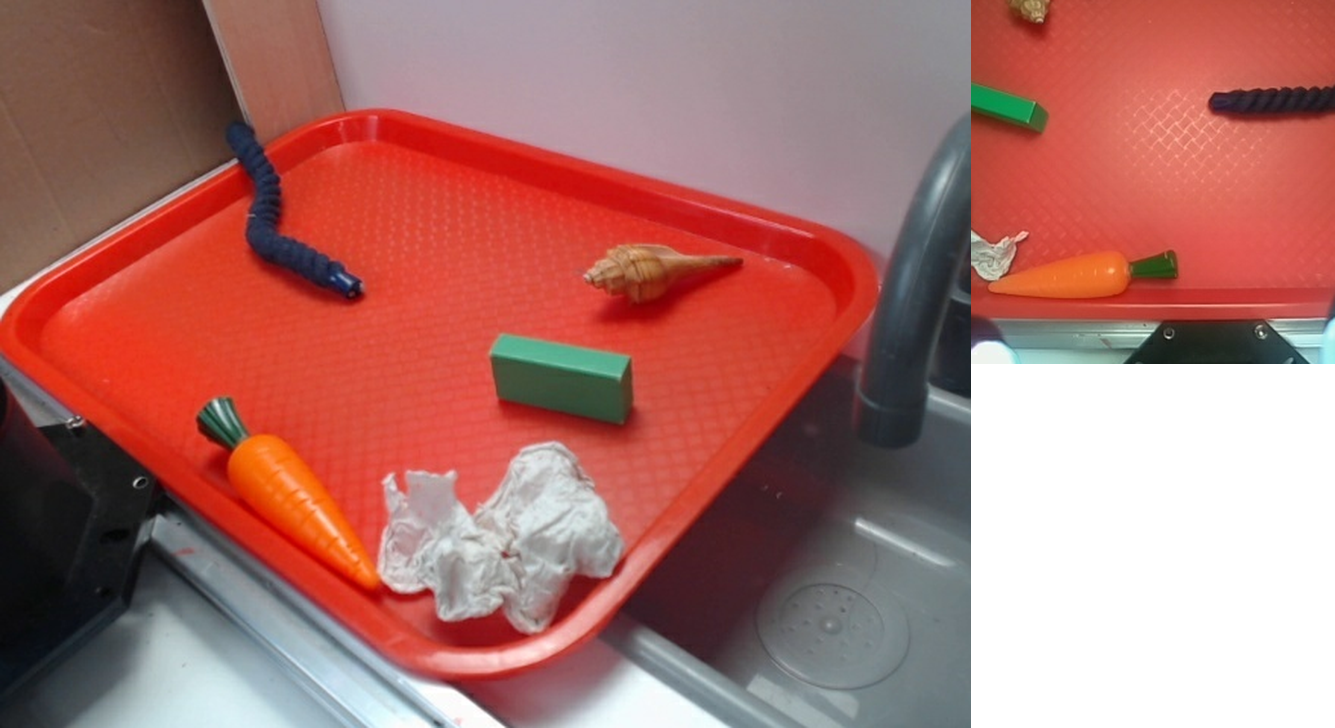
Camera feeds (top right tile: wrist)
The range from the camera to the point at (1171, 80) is 304 millimeters.
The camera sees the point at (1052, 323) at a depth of 288 millimeters.
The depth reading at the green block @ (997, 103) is 281 millimeters.
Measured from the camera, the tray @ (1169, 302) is 275 millimeters away.
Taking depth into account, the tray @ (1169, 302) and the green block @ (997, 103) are 171 millimeters apart.
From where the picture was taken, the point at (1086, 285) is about 272 millimeters away.
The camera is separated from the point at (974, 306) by 282 millimeters.
